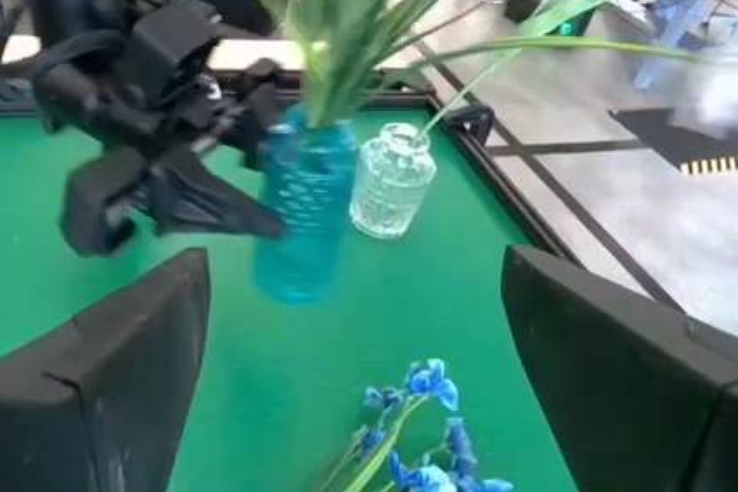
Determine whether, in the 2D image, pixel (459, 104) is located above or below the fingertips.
Above.
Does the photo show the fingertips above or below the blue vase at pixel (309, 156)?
Below.
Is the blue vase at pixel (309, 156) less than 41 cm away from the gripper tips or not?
Yes.
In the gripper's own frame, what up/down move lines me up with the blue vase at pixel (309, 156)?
4.1 cm down.
